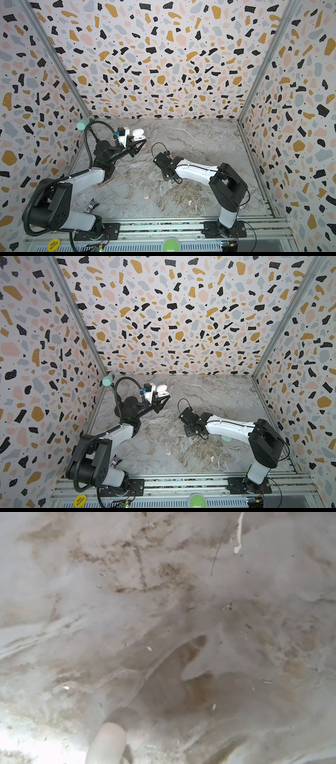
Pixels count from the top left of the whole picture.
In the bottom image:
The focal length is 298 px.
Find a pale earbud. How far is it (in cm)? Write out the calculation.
Position in the image: (106, 751)
Edge pixels: (89, 749), (132, 762)
Span in pixels = √((132 - 89)² + (762 - 749)²) = 45 px
Physical span ≈ 2.1 cm
Depth = focal length · physical span / span in pixels = 298 · 2.1 / 45 = 13.9 cm
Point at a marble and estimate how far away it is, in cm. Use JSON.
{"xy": [163, 536], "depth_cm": 13.5}
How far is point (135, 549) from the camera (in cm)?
13.4
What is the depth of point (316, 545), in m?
0.142
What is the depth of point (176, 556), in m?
0.136
